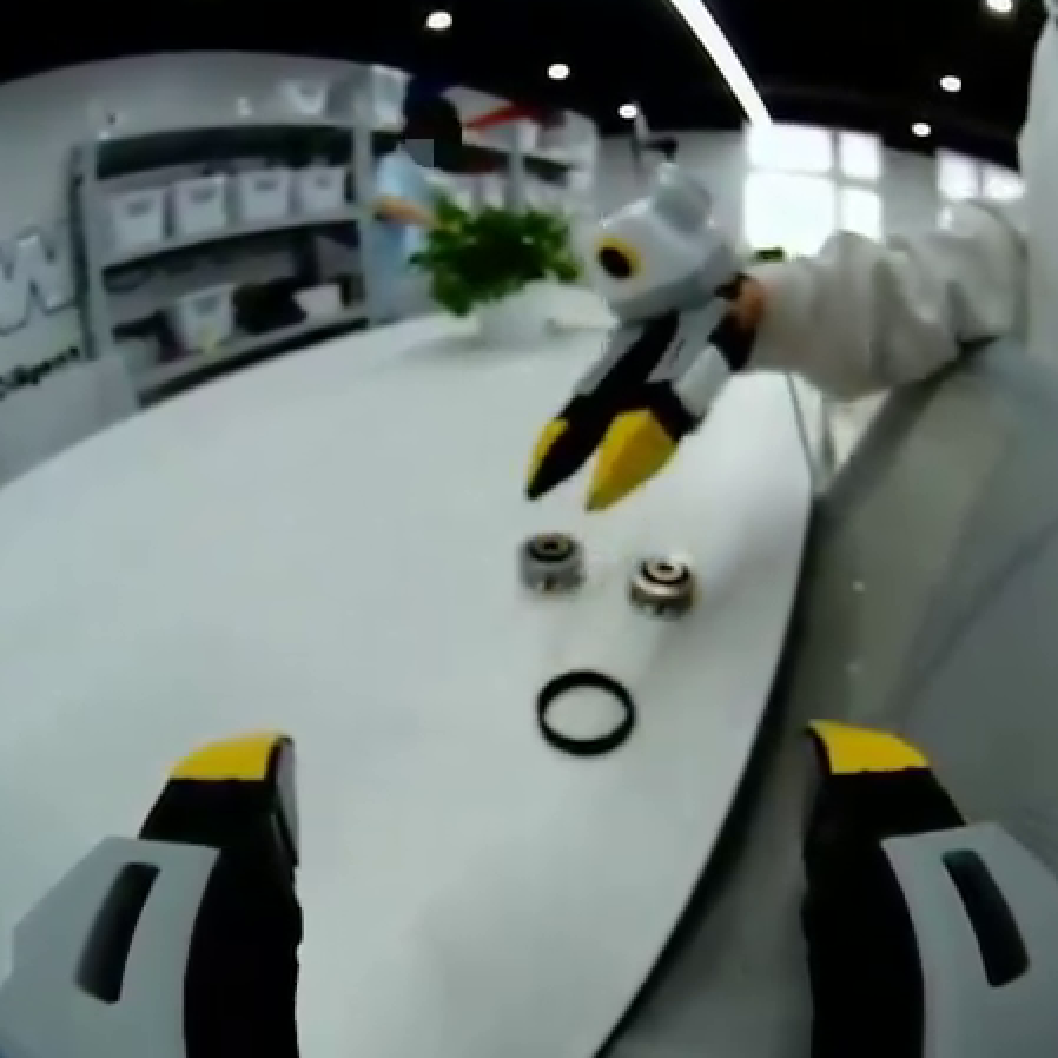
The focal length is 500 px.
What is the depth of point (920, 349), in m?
0.259
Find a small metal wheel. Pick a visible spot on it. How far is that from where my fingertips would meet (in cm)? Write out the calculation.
Where the fingertips would meet: at (553, 740), depth ≈ 11.6 cm
Small metal wheel: at (552, 561), depth ≈ 30.4 cm
Forward = object depth − fingertip depth = 30.4 − 11.6 = 18.8 cm
Right of the fingertips ≈ 0.5 cm
Down from the fingertips ≈ -2.4 cm
Total distance = √(forward² + right² + down²) = √(18.8² + 0.5² + (-2.4)²) = 19.0 cm
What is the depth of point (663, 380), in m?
0.236
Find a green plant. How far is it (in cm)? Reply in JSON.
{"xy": [484, 255], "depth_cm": 84.7}
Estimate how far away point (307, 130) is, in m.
1.783
